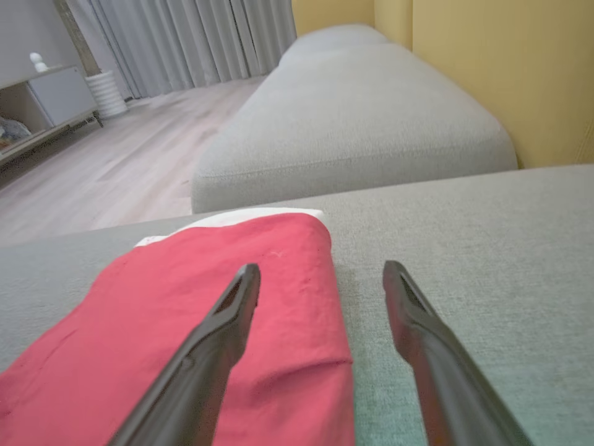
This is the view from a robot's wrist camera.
Relative to the camera, pixel [43, 262] sits at a depth of 32 centimetres.
Relative to the camera, pixel [364, 15] sits at a depth of 224 centimetres.
Relative to the camera, pixel [18, 99] sits at a depth of 214 centimetres.
Relative to the camera, pixel [209, 113] sits at a depth of 235 centimetres.
